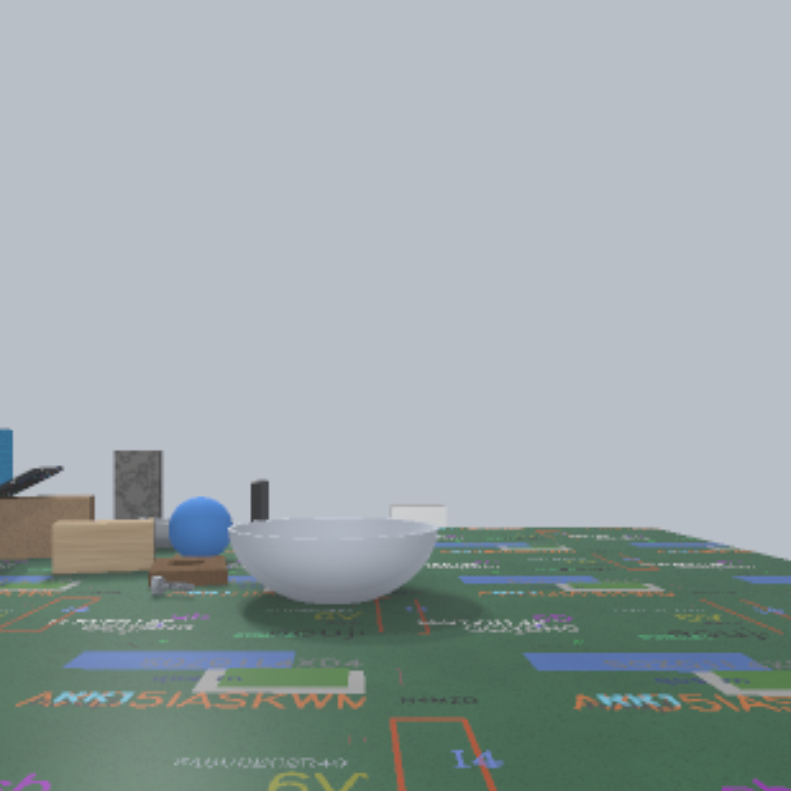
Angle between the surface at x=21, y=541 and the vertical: 0°
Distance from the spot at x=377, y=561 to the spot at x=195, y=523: 11 in
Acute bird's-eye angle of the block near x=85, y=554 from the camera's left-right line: 19°
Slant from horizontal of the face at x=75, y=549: 90°
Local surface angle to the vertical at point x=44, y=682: 90°
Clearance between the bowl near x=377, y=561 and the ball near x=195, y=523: 4 in
